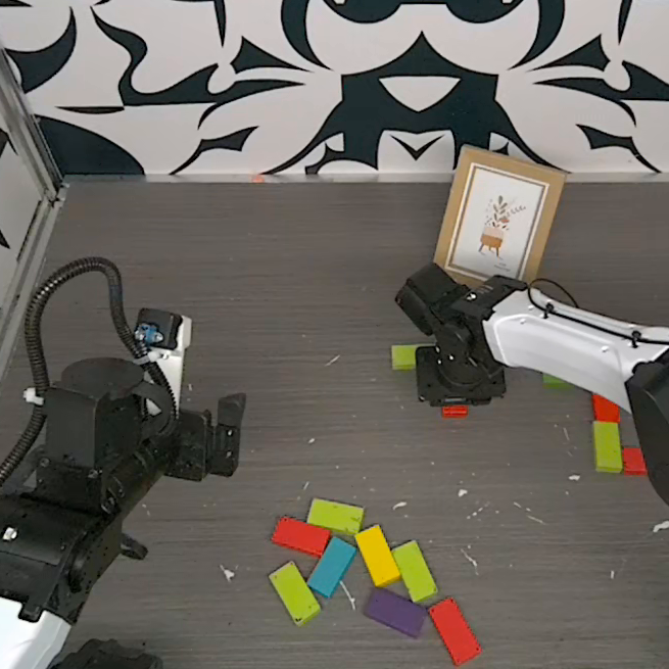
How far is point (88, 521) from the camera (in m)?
0.517
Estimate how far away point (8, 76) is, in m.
1.100
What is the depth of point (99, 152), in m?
1.232
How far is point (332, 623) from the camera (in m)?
0.823
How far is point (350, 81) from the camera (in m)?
1.137
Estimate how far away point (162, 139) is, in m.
1.213
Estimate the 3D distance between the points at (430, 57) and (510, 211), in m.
0.254
